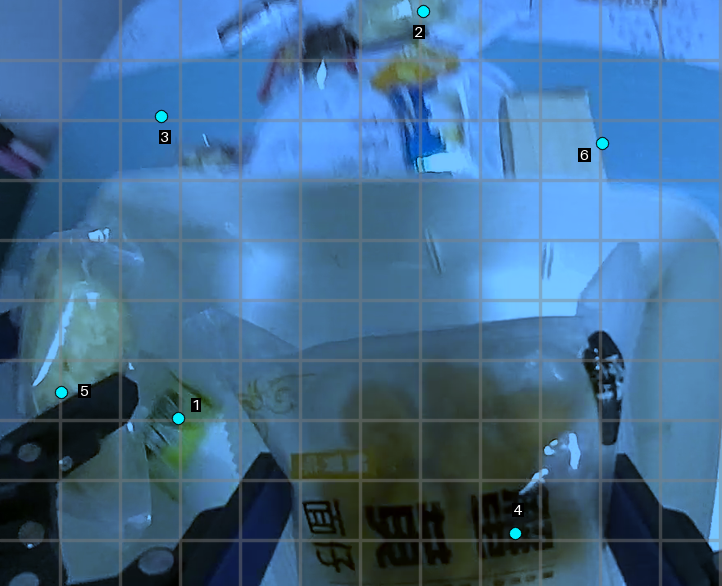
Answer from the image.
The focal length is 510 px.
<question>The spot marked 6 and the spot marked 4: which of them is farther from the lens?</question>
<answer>The spot marked 6.</answer>
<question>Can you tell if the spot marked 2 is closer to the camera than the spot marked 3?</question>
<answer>Yes.</answer>
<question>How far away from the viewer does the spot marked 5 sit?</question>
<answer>142 mm.</answer>
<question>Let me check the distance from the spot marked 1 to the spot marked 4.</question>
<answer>228 mm.</answer>
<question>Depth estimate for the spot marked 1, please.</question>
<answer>273 mm.</answer>
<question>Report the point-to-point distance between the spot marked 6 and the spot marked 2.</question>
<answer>158 mm.</answer>
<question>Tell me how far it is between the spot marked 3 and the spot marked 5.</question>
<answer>334 mm.</answer>
